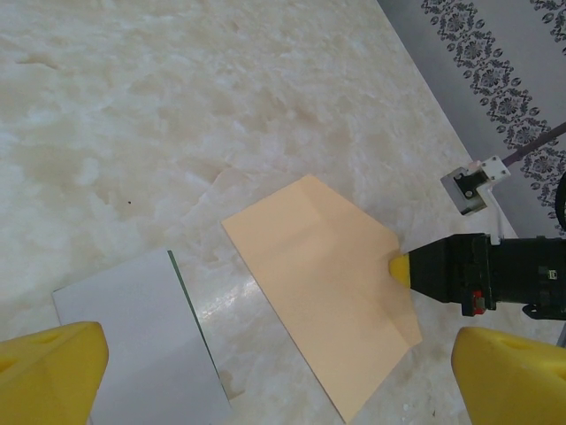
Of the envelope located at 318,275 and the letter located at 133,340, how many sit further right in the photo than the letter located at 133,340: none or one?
one
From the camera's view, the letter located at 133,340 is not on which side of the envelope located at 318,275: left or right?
right
